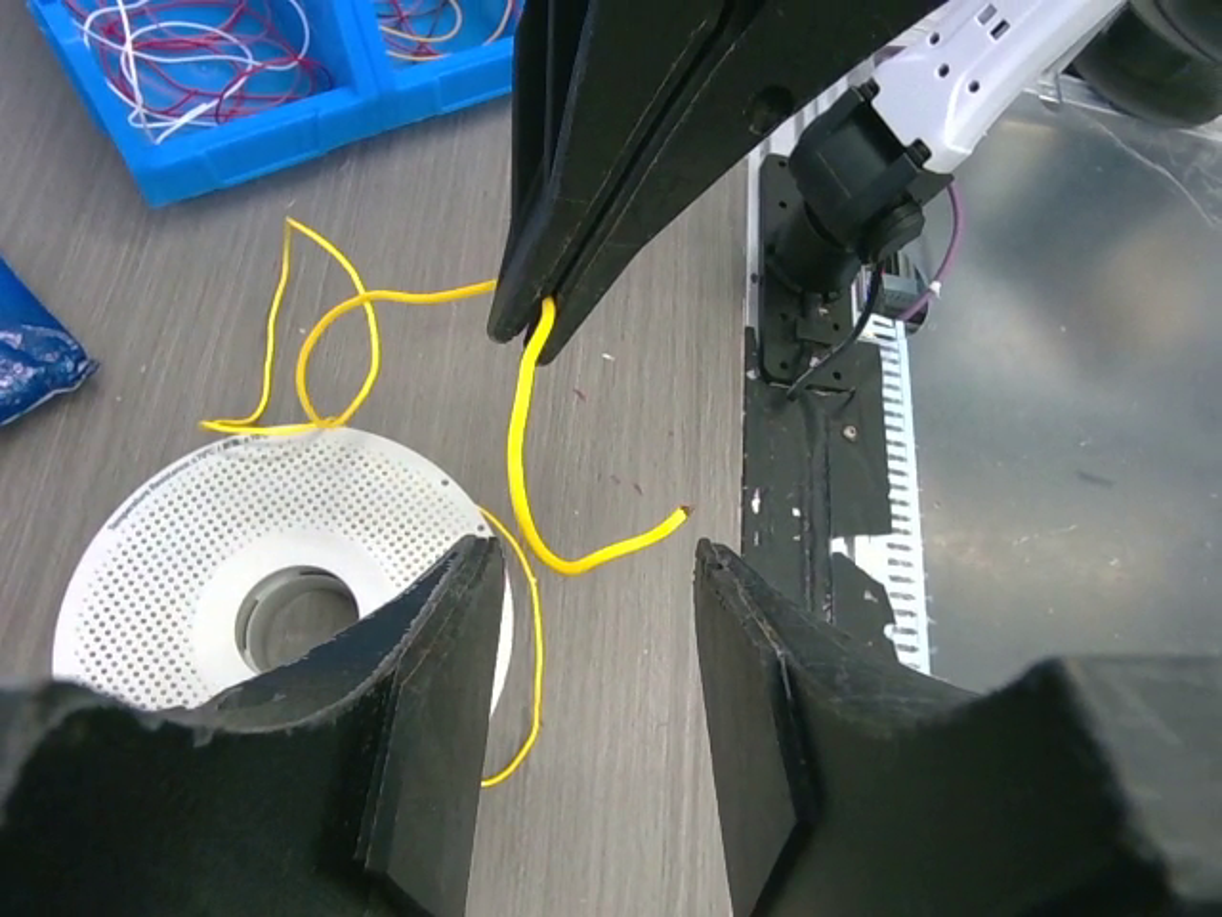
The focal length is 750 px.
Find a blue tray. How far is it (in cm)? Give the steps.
Pixel: (249, 153)
Edges: (86, 103), (480, 103)
Size in the image = 480 − 86 = 394 px
True size ≈ 23.9 cm
Depth = focal length × true size ÷ size in the image = 750 × 23.9 ÷ 394 = 45.5 cm
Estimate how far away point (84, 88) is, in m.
0.390
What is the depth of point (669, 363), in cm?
51.4
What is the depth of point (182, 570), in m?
0.342
